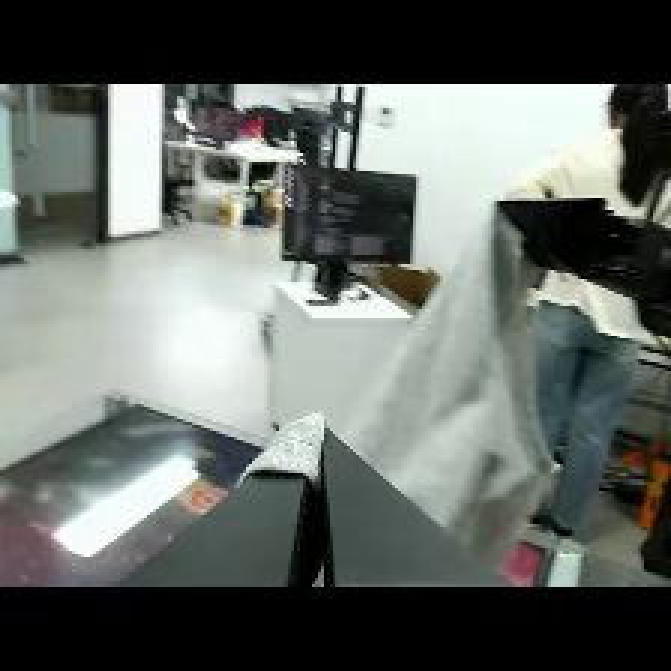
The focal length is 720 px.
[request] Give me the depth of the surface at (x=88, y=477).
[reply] Roughly 1.291 m from the viewpoint.
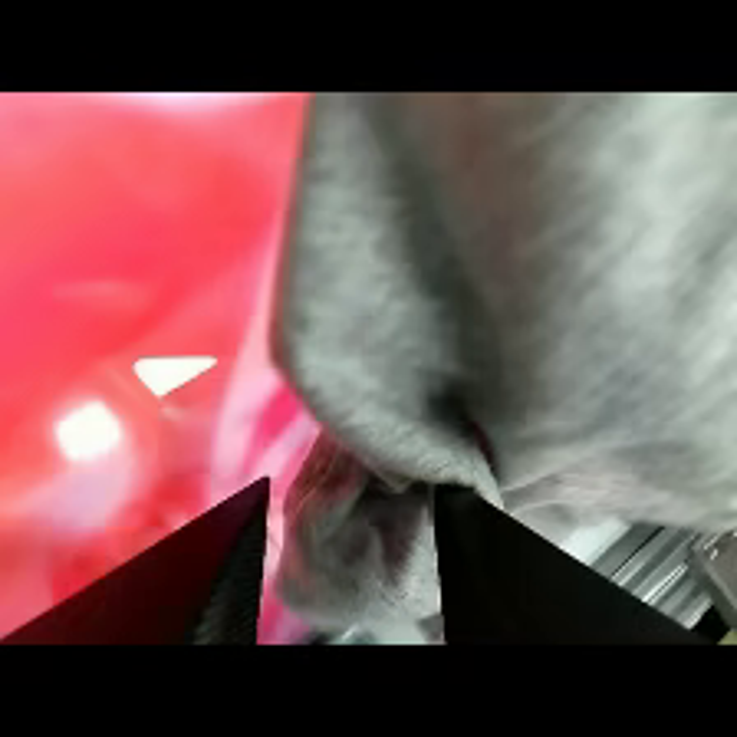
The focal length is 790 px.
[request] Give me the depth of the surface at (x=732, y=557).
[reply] Roughly 0.418 m from the viewpoint.
